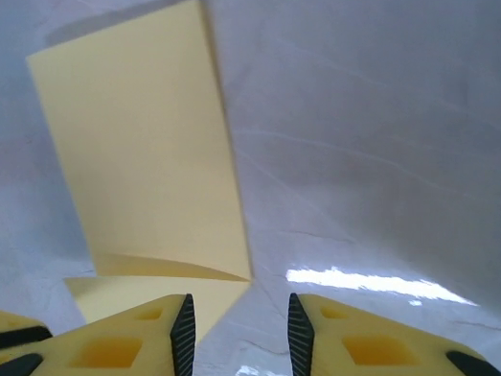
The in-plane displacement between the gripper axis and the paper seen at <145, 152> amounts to 38 mm to the left and 12 mm up.
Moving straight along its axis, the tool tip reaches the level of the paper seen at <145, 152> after 73 mm.
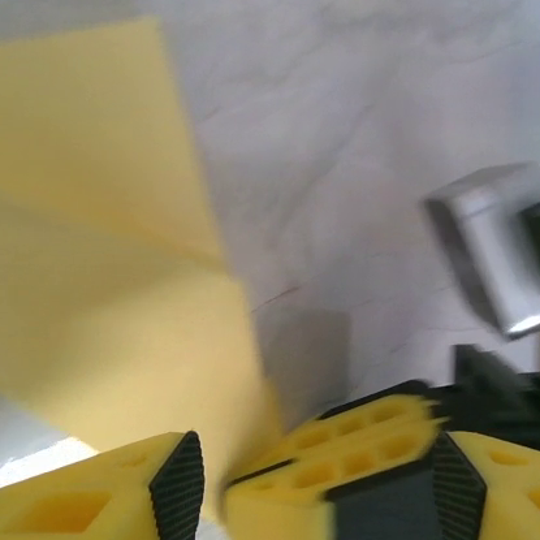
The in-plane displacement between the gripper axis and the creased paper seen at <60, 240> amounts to 53 mm to the left and 31 mm up.
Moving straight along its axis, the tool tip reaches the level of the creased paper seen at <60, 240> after 28 mm.
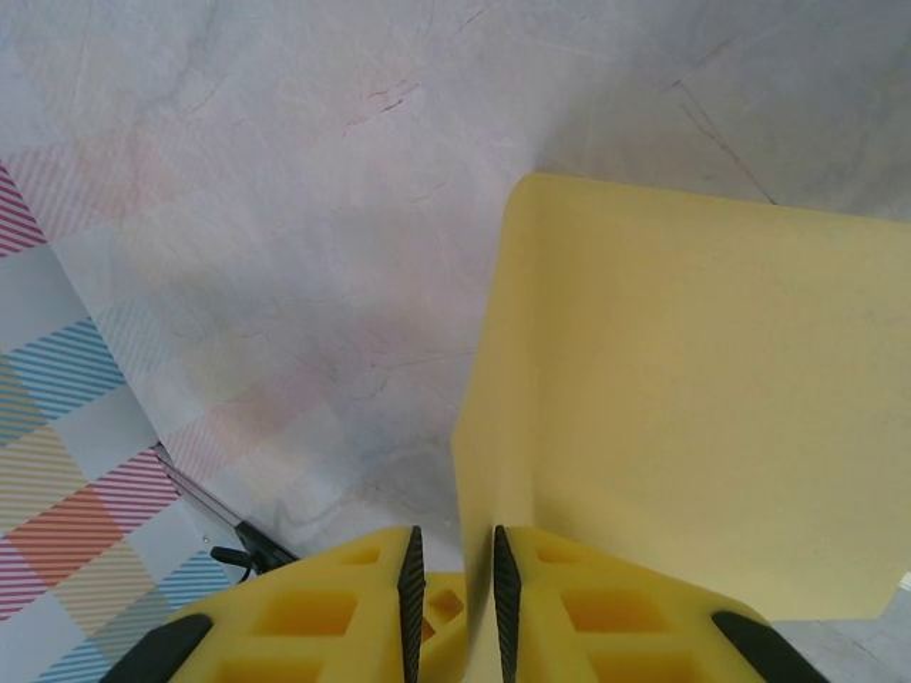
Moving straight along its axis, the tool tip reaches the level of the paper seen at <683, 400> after 50 mm.
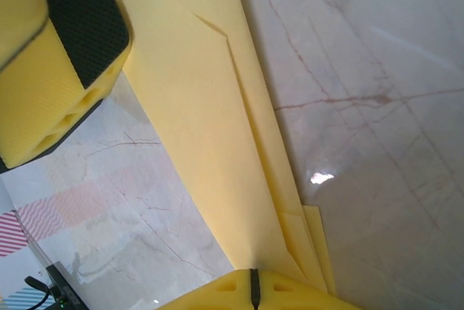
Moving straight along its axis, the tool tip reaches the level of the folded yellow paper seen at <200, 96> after 12 mm.
